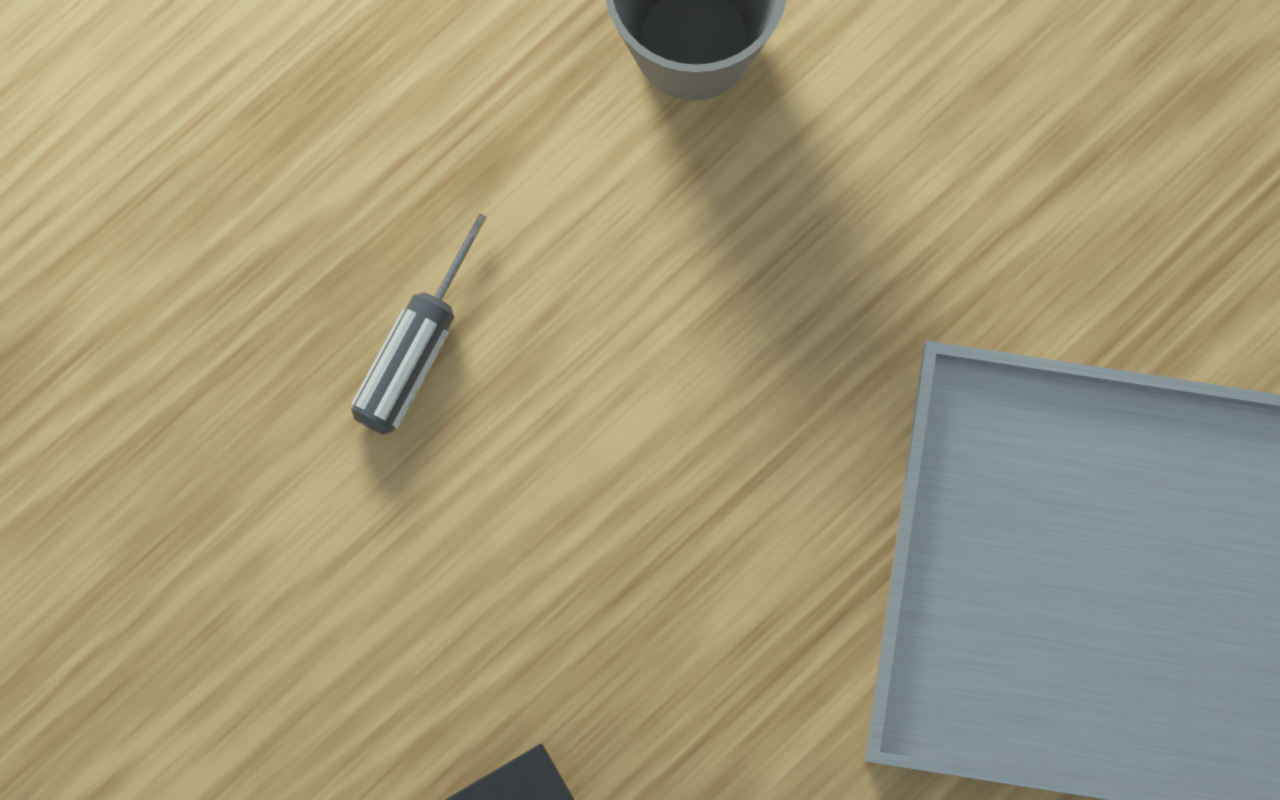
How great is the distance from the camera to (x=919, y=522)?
1.044m

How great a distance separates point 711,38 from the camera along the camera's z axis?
3.520 feet

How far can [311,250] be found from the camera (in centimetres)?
106.6

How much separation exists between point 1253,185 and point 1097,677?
0.219 m

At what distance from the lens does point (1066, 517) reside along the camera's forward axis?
1.043 m

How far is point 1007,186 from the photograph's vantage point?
1067 mm

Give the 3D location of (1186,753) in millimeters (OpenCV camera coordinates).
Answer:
(223, 145, 1029)

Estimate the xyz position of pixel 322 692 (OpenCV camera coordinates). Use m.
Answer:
(-0.131, 0.121, 1.039)

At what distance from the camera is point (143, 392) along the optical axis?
1058mm

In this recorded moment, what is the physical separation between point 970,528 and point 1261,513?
0.396 ft

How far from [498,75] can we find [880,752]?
327mm

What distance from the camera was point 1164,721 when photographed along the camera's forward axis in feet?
3.383

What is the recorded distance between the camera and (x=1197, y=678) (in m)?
1.034

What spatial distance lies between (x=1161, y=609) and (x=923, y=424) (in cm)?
12.4

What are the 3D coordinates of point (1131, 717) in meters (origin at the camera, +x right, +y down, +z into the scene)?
(0.201, 0.130, 1.032)

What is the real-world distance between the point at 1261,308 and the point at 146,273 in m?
0.470

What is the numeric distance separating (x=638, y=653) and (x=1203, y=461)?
248 millimetres

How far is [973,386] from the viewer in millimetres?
1052
